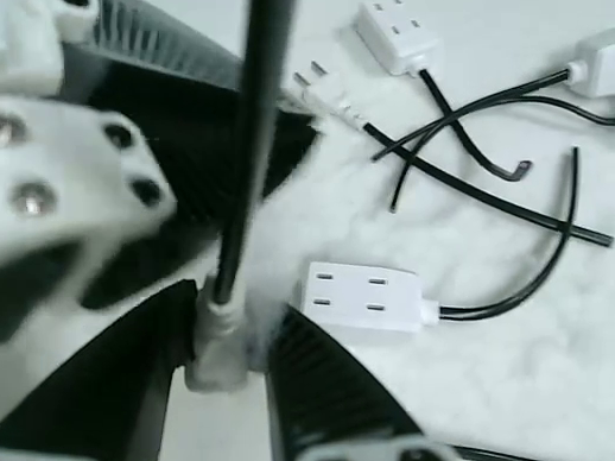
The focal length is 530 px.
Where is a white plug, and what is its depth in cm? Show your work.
Location: (347, 297)
Opposite edges: (304, 295), (436, 307)
Apparent size = √((436 - 304)² + (307 - 295)²) = 133 px
Actual size ≈ 5.7 cm
Distance = focal length · actual size / apparent size = 530 · 5.7 / 133 = 22.7 cm
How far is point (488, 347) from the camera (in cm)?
22.2
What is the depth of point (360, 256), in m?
0.250
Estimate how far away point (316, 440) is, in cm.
8.6
